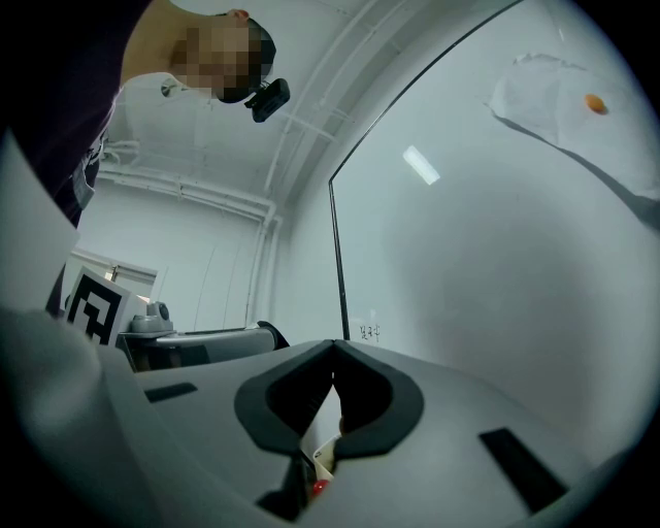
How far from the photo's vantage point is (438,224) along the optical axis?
0.19 meters

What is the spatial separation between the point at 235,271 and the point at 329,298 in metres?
1.31

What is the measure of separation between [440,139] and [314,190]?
5.960 feet

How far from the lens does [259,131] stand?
162.8 cm

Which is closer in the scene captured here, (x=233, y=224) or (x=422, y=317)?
(x=422, y=317)

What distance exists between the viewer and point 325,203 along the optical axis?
4.598 ft

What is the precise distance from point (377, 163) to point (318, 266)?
992mm

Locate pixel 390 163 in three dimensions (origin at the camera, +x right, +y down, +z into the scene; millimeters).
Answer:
(127, -221, 294)

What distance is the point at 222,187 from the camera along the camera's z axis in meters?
1.64

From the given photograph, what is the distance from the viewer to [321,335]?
1021 millimetres

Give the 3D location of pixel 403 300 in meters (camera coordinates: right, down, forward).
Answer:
(0.108, 0.055, 0.221)

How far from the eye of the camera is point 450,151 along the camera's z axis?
179mm

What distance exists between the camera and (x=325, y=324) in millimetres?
1006

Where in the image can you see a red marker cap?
[317,486]

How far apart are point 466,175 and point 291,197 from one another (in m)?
2.71

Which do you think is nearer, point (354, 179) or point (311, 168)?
point (354, 179)

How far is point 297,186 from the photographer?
7.611 feet

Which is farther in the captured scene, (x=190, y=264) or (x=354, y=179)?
(x=190, y=264)
